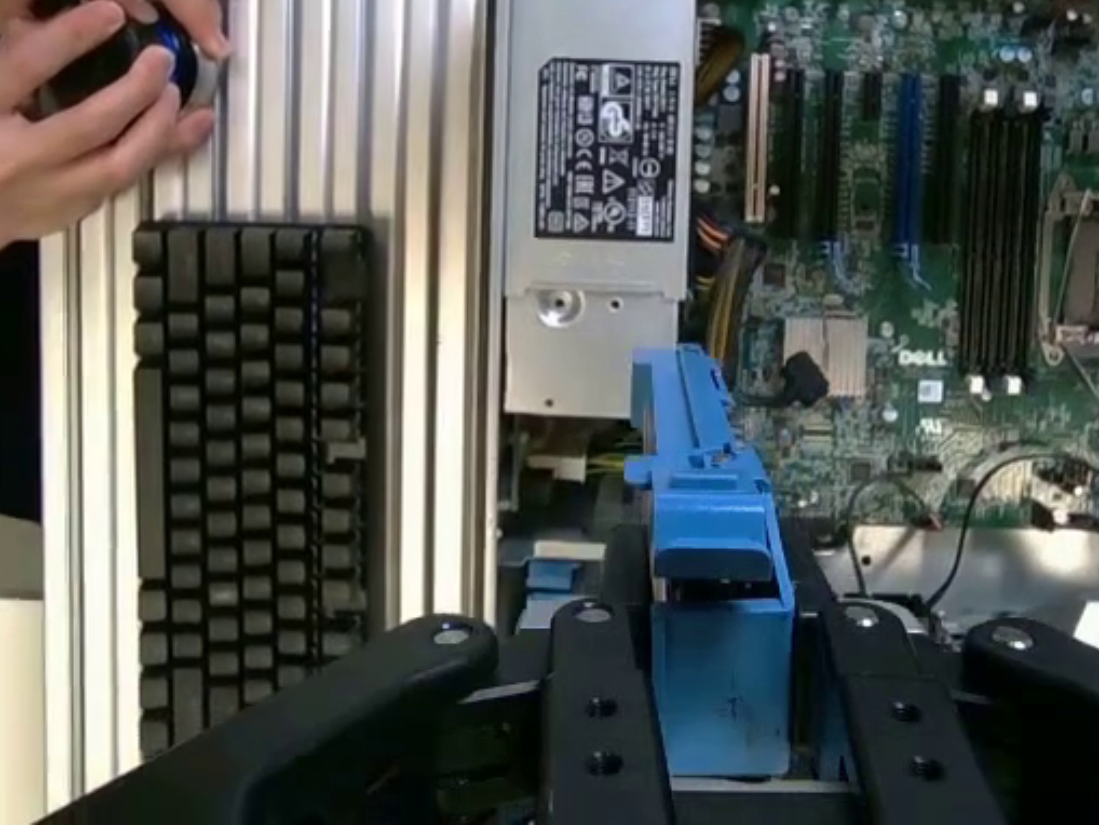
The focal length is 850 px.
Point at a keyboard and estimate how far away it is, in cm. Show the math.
Pixel: (255, 461)
Edge pixels: (136, 490), (365, 487)
Size in the image = sqrt((365 - 136)**2 + (490 - 487)**2) = 229 px
True size ~ 12.1 cm
Distance from the camera = focal length * true size / size in the image = 850 * 12.1 / 229 = 44.9 cm
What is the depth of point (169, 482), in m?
0.45
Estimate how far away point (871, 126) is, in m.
0.46
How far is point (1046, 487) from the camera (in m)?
0.47
